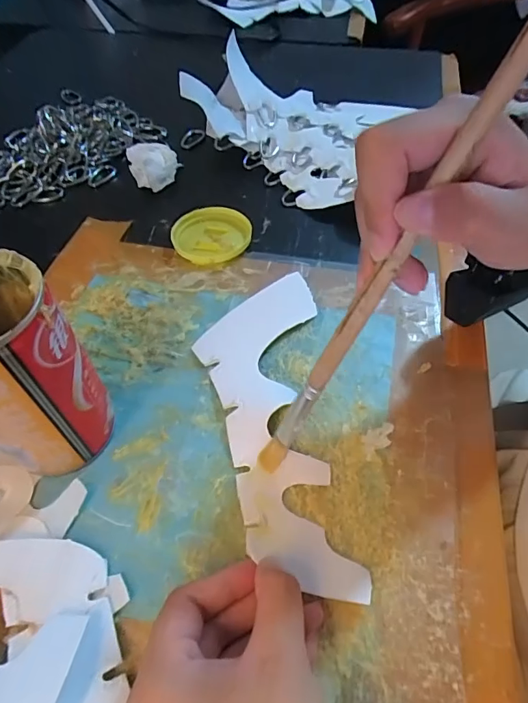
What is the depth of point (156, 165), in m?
0.402
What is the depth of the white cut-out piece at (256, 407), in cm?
28.2
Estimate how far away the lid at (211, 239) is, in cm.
37.9
